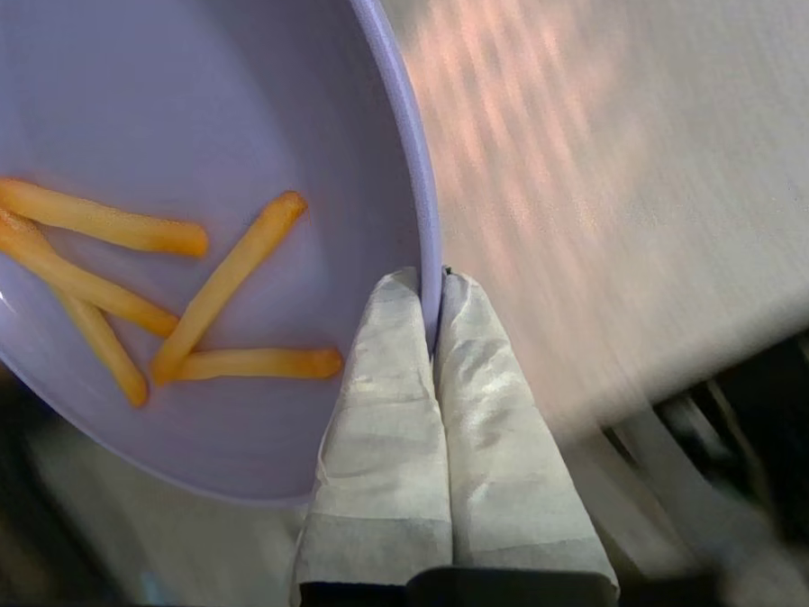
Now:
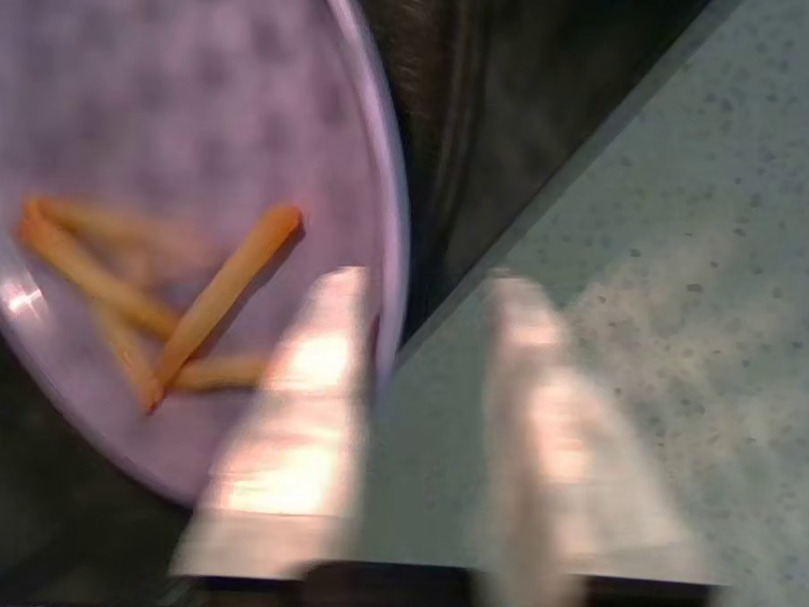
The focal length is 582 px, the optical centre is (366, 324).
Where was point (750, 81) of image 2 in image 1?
out of view
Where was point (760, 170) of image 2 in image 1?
out of view
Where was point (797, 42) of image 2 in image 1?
out of view
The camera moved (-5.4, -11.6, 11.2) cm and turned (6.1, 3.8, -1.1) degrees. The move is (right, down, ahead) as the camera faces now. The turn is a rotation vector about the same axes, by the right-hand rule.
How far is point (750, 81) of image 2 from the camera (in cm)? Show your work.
In image 1: out of view, so can't triangulate
Depth ≈ 13.8 cm
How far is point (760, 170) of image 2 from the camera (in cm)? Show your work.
In image 1: out of view, so can't triangulate
Depth ≈ 14.3 cm
